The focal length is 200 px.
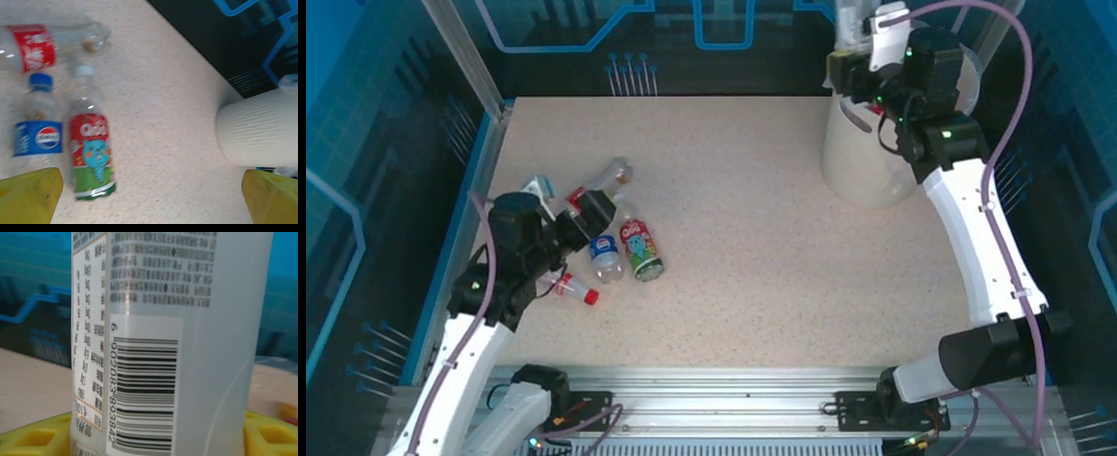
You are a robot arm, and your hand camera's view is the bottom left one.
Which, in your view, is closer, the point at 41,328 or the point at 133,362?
the point at 133,362

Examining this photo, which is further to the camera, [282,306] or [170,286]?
[282,306]

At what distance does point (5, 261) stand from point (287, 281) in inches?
24.96

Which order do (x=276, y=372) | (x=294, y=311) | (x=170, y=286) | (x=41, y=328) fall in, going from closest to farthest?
1. (x=170, y=286)
2. (x=276, y=372)
3. (x=294, y=311)
4. (x=41, y=328)

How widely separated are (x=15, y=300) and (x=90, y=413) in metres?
0.645

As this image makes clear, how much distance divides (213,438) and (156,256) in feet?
0.172

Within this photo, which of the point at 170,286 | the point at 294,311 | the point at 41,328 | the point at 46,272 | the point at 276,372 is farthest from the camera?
the point at 41,328

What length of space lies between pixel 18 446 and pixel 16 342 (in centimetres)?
75.4

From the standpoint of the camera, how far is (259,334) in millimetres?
415

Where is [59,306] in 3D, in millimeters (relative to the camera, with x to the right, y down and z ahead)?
(-242, -101, 534)

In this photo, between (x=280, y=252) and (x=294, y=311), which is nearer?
(x=280, y=252)

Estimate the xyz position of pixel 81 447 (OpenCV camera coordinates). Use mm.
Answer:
(-23, 35, 66)

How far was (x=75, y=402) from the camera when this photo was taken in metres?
0.070

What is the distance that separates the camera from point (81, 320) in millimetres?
64

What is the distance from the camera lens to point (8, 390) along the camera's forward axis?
0.593 m

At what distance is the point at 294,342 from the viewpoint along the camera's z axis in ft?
1.312

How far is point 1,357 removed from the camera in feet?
2.275

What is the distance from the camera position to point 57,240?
16.80 inches

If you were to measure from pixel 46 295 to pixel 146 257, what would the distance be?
0.558 metres

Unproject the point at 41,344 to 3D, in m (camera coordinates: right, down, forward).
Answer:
(-0.355, 0.002, 0.650)

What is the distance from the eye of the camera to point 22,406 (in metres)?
0.554

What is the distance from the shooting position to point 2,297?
579 mm

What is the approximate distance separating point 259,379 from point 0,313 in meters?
0.733
